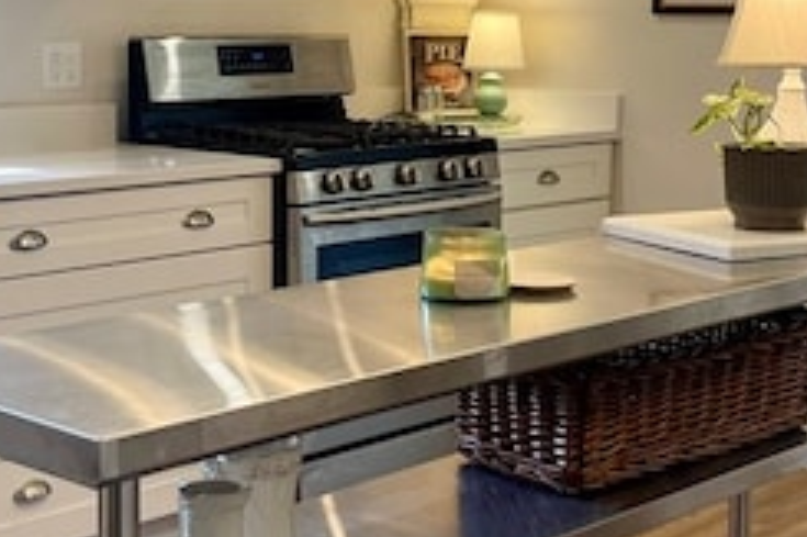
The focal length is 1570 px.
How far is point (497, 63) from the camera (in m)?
4.953
